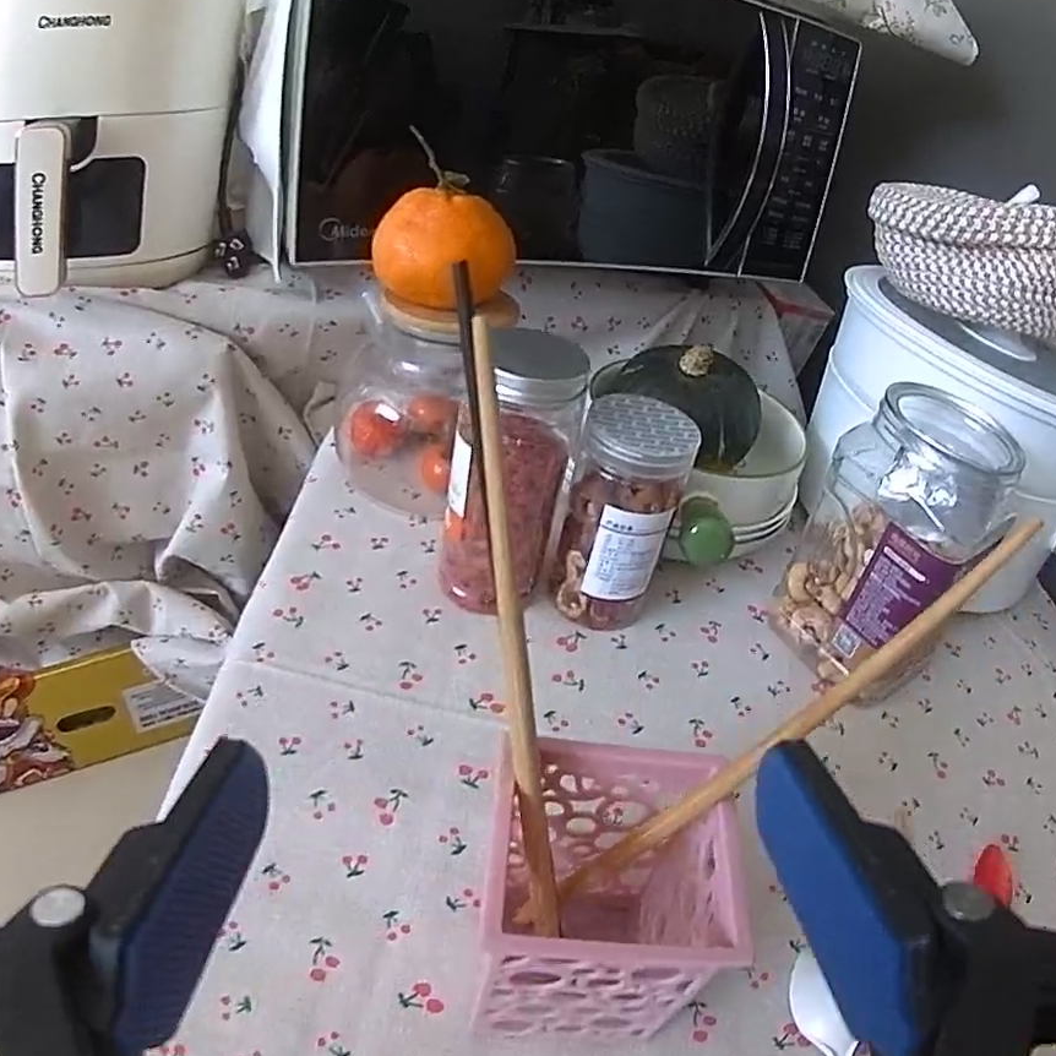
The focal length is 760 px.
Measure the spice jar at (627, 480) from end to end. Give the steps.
Physical size ≈ 12.8 cm
Opposite edges: (580, 622), (654, 399)
Apparent size = √((654 - 580)² + (622 - 399)²) = 235 px
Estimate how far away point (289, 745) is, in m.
0.327
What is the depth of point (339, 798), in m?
0.311
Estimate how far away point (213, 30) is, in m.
0.413
